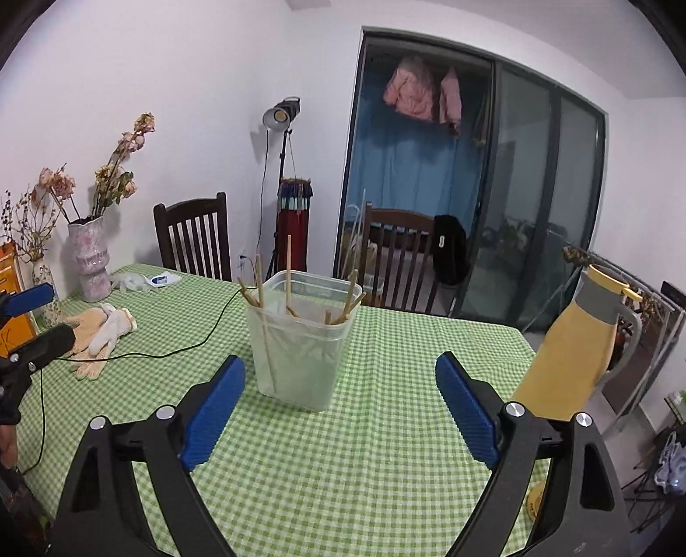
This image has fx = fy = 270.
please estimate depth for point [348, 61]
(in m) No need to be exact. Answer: 1.5
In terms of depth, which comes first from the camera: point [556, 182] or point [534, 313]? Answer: point [556, 182]
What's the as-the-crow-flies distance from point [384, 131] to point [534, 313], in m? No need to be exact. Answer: 2.5
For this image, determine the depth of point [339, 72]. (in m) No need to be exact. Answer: 1.6
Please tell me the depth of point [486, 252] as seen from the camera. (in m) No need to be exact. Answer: 2.1
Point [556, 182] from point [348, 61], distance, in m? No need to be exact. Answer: 2.0
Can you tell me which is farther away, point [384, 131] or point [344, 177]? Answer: point [384, 131]
